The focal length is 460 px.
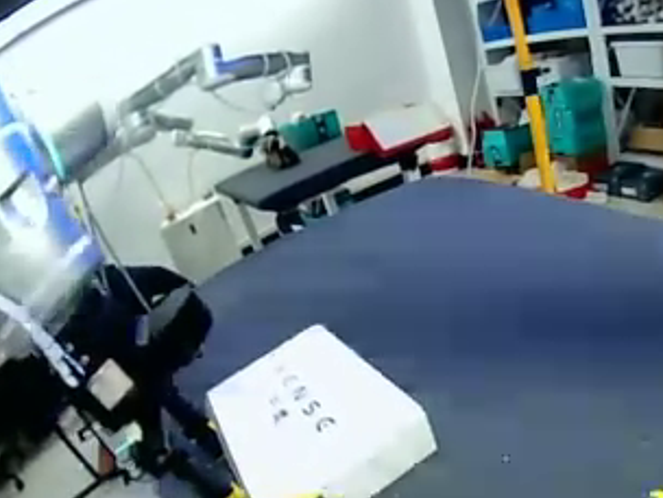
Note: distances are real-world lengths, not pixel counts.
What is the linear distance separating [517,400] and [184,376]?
17.88 inches

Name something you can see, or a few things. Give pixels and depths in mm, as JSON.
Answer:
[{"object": "box", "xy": [323, 411], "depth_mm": 352}]

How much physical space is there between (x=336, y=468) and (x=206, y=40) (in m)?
3.222

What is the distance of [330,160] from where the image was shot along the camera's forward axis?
1.714m

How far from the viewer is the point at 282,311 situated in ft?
2.172

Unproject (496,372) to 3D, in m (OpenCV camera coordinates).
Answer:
(0.144, 0.109, 0.374)

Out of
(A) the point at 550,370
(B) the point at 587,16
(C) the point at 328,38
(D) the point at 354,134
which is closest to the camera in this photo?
(A) the point at 550,370

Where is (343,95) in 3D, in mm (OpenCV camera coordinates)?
(32, -1171, 3388)

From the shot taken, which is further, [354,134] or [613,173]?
[613,173]

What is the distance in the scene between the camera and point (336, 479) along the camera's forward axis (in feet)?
0.945

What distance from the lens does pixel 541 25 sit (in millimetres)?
2698

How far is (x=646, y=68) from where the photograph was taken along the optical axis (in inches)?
82.31

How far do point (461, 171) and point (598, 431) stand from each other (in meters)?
3.555

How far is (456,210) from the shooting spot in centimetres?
78.1

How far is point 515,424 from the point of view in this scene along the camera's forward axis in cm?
31.0

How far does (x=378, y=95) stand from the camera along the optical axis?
3.485 metres

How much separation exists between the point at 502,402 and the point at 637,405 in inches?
4.40

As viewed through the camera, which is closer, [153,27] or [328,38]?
[153,27]
